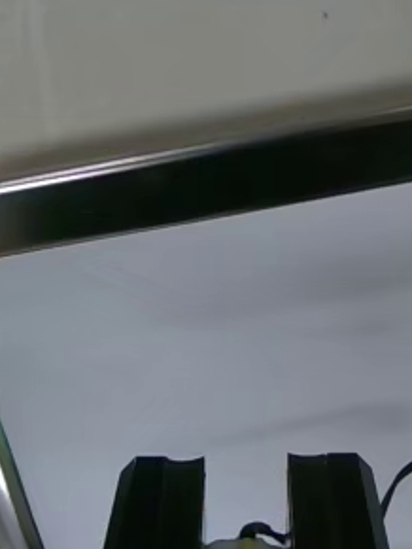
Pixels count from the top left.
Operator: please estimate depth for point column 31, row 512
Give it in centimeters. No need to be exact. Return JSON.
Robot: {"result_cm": 18}
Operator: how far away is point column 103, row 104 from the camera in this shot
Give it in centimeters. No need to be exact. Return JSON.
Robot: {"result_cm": 14}
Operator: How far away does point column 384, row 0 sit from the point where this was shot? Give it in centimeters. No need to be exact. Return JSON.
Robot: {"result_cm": 12}
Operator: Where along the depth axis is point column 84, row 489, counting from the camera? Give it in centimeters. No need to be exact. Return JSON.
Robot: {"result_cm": 17}
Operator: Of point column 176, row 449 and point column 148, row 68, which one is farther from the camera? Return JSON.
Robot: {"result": "point column 176, row 449"}
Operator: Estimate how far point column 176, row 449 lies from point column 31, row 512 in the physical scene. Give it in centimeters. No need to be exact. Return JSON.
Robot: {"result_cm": 4}
